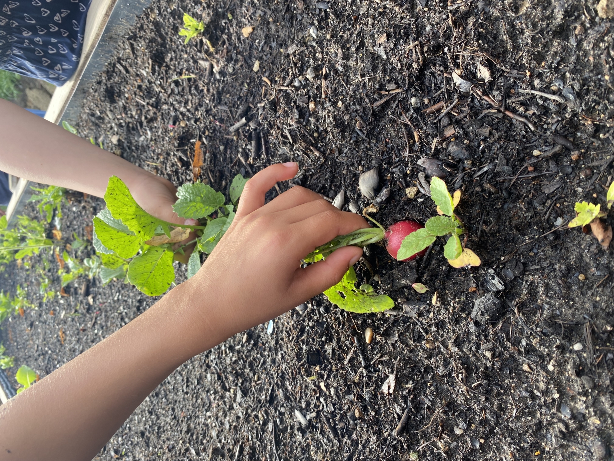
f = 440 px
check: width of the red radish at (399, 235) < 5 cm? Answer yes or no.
yes
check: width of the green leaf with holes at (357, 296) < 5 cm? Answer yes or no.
yes
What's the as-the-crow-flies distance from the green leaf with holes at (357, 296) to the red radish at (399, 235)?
approx. 52 mm
